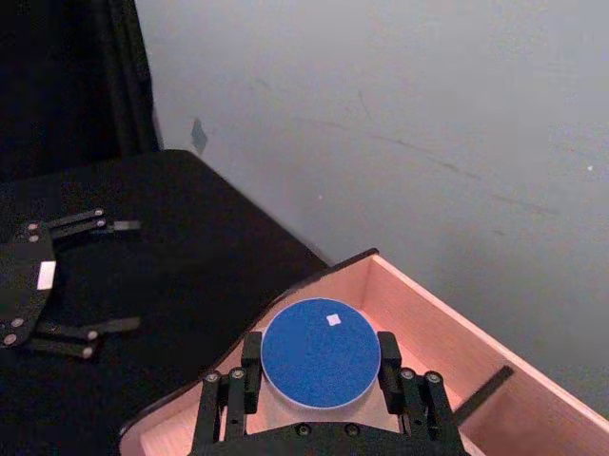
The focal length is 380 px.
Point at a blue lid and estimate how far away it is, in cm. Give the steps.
Position in the image: (320, 356)
Edges: (262, 353), (380, 353)
Span in pixels = 380 - 262 = 118 px
True span ~ 4.6 cm
Distance from the camera = focal length * true span / span in pixels = 380 * 4.6 / 118 = 14.8 cm
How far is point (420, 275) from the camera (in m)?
0.360
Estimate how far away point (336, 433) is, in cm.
10.2
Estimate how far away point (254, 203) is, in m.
0.594
